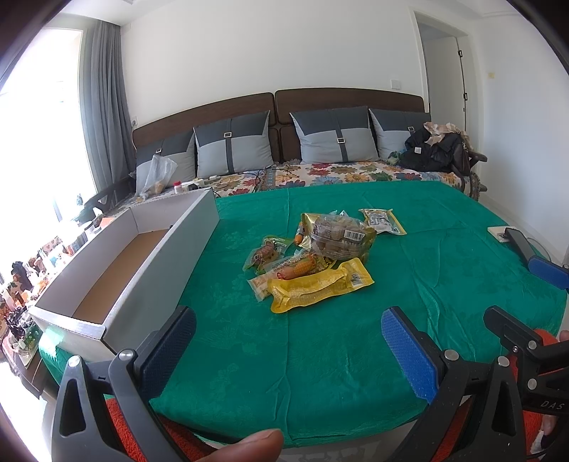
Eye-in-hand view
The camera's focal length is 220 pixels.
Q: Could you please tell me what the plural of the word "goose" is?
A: Geese
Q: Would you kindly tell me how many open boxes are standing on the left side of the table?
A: There is one open box on the left side of the table.
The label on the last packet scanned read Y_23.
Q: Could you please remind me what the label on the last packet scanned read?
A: The label on the last packet scanned read Y_23.
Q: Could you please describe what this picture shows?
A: A gripper's dark fingers reach in over a covered table holding several food packets and an open box, with a cushioned sofa and a curtained window behind.
Q: Please give distance of the spot seen at [317, 288] from point [208, 203].
A: Approx. 35.4 cm.
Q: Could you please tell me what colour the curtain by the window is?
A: Grey
